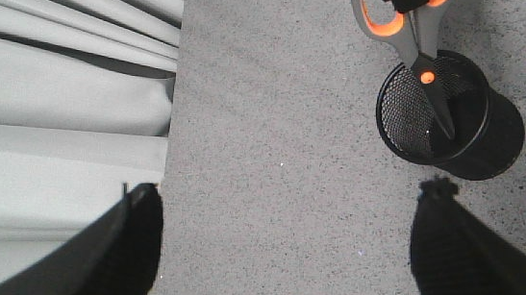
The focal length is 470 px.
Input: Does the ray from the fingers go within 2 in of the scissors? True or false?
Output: false
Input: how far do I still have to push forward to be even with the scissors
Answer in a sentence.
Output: Measured along the approach axis, the fingertips are short of the scissors by 8.3 in.
